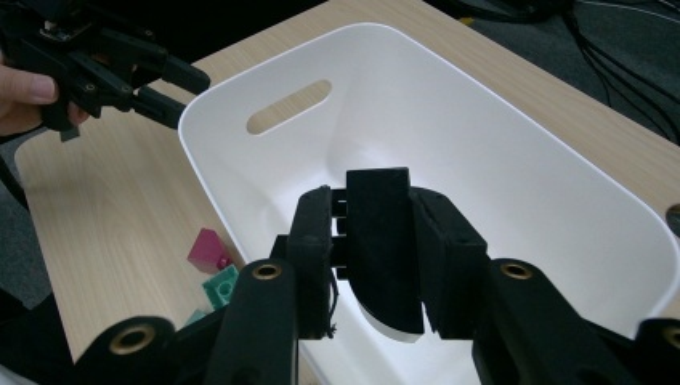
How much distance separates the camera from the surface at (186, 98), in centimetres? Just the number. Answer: 45.3
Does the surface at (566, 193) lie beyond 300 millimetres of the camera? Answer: No.
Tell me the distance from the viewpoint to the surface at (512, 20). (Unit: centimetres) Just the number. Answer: 152.4
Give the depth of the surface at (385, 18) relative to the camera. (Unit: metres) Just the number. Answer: 0.527
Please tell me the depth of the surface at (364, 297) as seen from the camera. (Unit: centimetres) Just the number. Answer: 9.1
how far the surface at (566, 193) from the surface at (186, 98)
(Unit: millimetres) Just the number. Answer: 433
